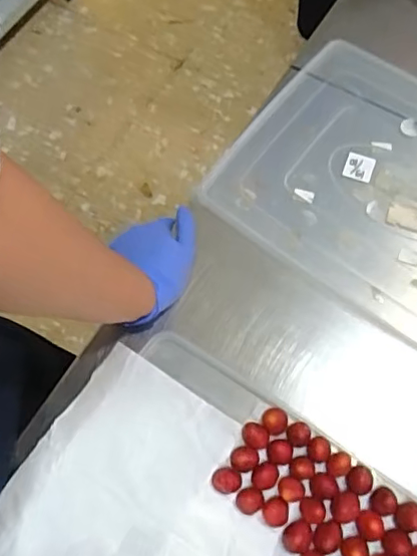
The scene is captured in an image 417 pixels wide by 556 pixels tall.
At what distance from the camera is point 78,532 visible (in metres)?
0.517

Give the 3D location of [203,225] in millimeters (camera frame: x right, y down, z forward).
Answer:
(-2, -57, 613)

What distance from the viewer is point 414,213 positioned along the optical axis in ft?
1.983

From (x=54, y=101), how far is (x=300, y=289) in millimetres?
1291

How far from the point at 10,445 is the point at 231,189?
33.8 centimetres

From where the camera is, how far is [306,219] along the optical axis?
1.990 ft

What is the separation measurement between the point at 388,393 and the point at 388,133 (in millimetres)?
293

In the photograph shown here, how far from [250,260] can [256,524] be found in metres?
0.252

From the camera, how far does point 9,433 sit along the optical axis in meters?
0.551

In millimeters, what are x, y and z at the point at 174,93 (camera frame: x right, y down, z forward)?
(-86, -508, 1572)

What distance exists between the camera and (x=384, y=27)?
0.684 meters

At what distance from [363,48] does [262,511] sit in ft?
1.762

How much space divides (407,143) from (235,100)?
1.001 m

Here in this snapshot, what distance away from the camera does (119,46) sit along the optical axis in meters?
1.634

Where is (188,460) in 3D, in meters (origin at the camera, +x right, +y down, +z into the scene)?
(-0.016, 0.167, 0.529)

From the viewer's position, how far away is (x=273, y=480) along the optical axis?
50.6 cm

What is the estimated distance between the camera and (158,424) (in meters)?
0.543

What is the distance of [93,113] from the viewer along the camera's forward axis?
5.244 ft
